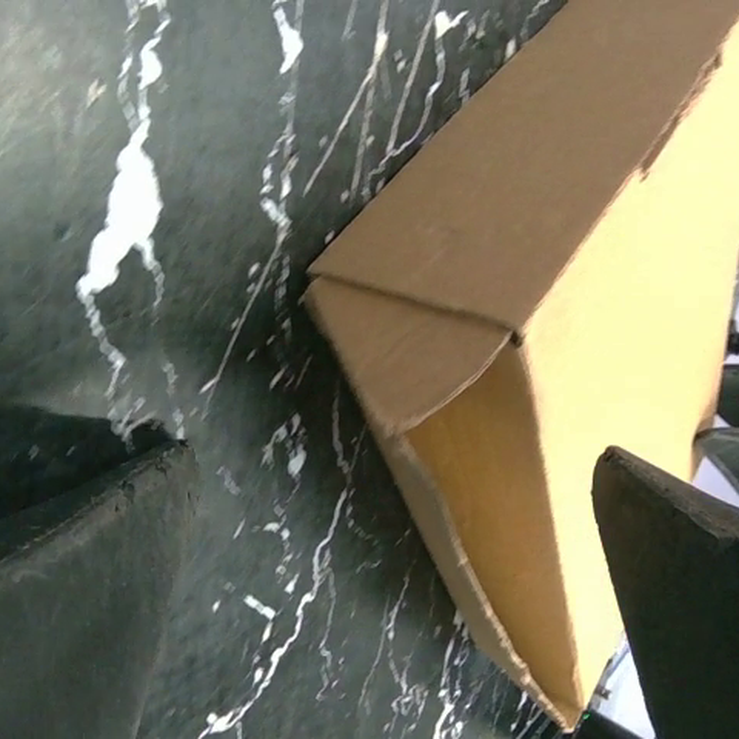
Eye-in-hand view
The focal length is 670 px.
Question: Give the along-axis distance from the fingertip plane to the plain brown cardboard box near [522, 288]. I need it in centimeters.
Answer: The plain brown cardboard box near [522, 288]: 2.2 cm.

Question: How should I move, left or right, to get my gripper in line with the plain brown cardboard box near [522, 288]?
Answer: Looks like right.

